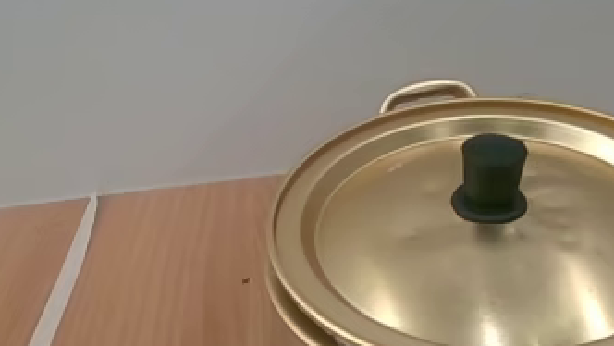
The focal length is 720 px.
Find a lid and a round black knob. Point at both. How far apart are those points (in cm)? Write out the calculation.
Lid: at (468, 237), depth ≈ 25.7 cm
Round black knob: at (489, 198), depth ≈ 25.9 cm
Offset in the image plane ≈ 1.6 cm
Depth offset = 25.9 - 25.7 = 0.2 cm
Straight-line distance = √(offset in the image plane² + depth offset²) = √(1.6² + 0.2²) = 1.6 cm
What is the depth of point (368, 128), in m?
0.330
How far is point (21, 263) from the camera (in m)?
0.432
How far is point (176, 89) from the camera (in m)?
0.455
